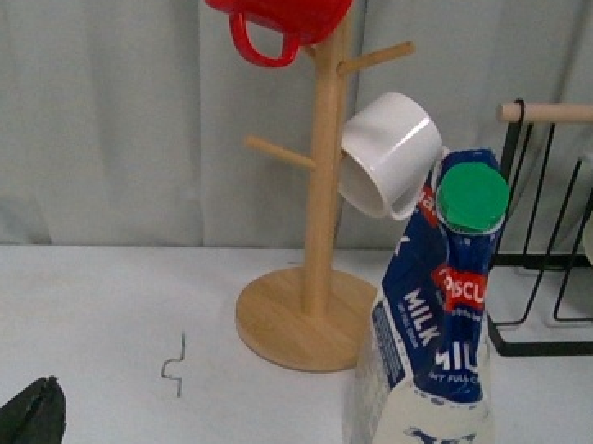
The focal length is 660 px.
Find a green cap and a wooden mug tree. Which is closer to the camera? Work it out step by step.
Green cap: pixel (472, 192), depth ≈ 28.9 cm
Wooden mug tree: pixel (300, 315), depth ≈ 51.7 cm
Comparison: 28.9 < 51.7
Closer: green cap
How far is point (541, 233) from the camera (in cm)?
58.9
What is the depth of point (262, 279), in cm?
55.9
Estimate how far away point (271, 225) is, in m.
0.604
